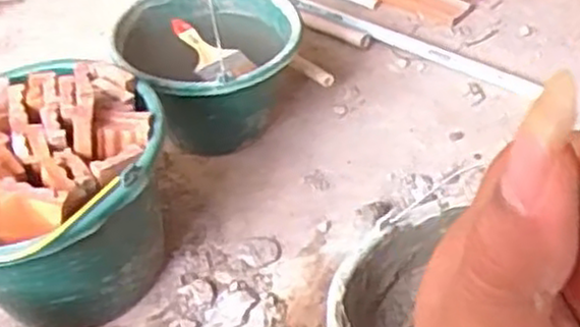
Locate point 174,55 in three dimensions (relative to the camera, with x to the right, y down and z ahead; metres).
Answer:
(-0.170, -0.160, 1.155)

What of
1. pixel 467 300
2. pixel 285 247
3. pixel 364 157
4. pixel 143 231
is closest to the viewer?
pixel 467 300

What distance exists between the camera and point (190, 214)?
1.09 metres

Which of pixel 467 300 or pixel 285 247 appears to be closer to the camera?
pixel 467 300

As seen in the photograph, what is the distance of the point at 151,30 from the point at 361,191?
0.40 meters

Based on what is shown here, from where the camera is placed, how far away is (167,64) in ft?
3.77

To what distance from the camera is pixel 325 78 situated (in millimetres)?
1197

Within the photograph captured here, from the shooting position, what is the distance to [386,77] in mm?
1252

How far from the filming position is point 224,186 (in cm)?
111.7

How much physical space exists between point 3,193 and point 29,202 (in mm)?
28

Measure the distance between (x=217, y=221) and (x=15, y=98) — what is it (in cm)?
30.7

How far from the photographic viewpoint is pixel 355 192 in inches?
42.45

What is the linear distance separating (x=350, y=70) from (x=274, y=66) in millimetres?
337

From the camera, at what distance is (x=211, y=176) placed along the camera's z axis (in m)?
1.14

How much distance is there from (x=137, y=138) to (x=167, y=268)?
22.1 cm

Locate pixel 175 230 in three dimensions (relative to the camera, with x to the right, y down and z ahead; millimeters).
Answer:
(-154, 90, 1066)

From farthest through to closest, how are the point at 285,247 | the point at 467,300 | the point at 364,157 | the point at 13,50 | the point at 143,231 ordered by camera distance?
1. the point at 13,50
2. the point at 364,157
3. the point at 285,247
4. the point at 143,231
5. the point at 467,300

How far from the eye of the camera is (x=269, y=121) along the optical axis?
1.18 meters

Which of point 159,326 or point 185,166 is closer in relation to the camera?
point 159,326

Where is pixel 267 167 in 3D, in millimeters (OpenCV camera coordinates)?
(-33, 5, 1130)

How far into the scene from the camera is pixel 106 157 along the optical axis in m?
0.87

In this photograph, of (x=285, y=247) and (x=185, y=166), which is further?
(x=185, y=166)

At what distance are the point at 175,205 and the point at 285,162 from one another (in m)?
0.17
